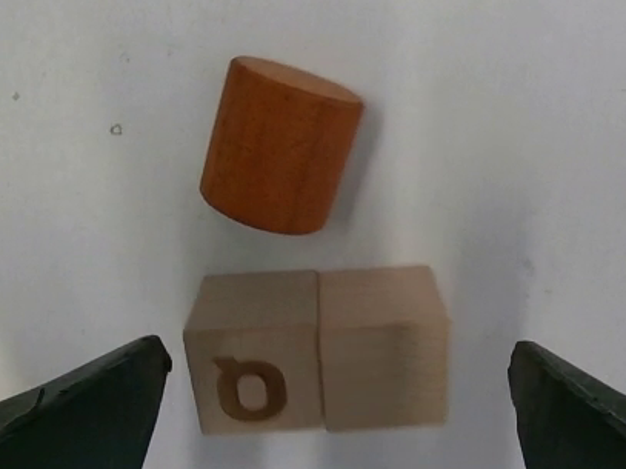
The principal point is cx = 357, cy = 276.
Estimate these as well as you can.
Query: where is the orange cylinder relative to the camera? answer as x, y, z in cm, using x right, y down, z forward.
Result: [-1.3, -2.9, 11.6]
